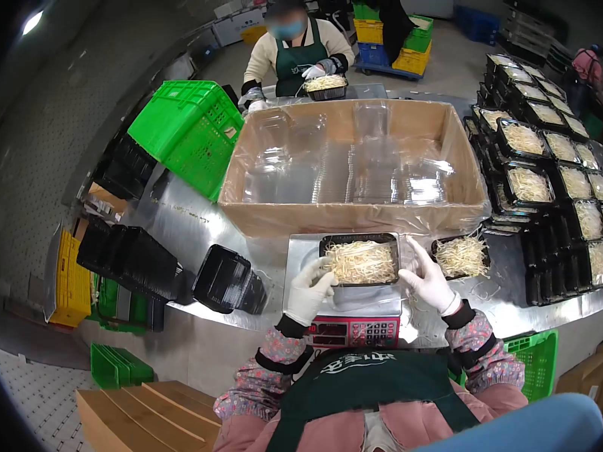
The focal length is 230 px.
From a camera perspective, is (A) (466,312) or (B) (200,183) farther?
(B) (200,183)

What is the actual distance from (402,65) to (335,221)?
2.531 m

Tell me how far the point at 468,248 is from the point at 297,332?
19.32 inches

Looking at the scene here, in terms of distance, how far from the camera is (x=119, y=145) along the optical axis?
0.895 m

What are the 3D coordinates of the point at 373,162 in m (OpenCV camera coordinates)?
(0.244, -0.216, 0.743)

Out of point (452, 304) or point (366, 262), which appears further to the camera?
point (366, 262)

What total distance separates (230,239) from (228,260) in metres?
0.147

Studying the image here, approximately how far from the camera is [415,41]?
4.907 feet

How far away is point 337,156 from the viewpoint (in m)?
0.897

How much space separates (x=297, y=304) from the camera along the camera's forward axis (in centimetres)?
39.0

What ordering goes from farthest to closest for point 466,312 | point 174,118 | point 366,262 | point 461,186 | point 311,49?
point 311,49 > point 174,118 > point 461,186 > point 366,262 > point 466,312

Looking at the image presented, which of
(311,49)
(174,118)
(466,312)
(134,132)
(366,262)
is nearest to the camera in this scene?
(466,312)

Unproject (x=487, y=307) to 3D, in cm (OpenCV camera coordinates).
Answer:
(56.4, 25.4, 50.6)

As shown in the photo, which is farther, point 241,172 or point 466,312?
point 241,172

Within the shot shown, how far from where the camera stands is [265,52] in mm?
906

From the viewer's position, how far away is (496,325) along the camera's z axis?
47.7 cm

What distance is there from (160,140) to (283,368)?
0.726m

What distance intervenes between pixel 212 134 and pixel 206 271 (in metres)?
0.468

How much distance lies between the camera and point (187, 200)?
975 mm

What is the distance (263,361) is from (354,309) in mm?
266

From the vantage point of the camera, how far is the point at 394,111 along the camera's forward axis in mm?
692

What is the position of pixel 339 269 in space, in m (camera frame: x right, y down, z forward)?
(0.083, 0.097, 0.502)

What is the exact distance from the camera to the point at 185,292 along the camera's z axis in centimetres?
76.7
